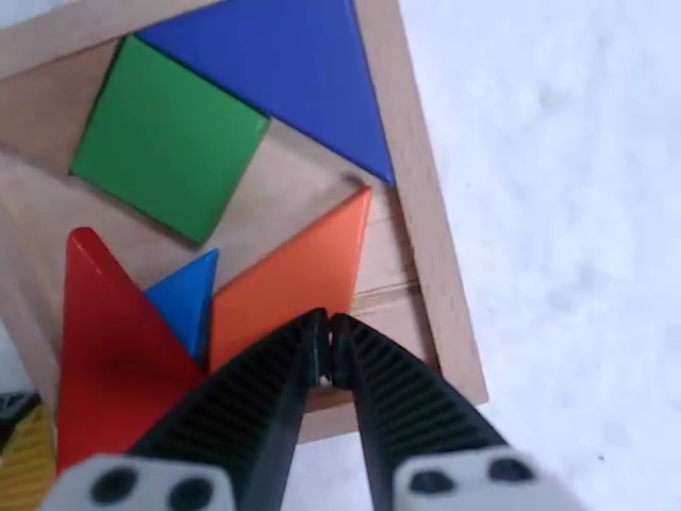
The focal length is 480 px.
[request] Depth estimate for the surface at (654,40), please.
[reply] It's 113 mm away.
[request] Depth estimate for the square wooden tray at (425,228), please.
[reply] It's 121 mm away.
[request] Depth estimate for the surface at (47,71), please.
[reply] It's 115 mm away.
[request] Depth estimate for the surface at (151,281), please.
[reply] It's 134 mm away.
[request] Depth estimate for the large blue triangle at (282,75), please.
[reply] It's 111 mm away.
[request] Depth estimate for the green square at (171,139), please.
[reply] It's 115 mm away.
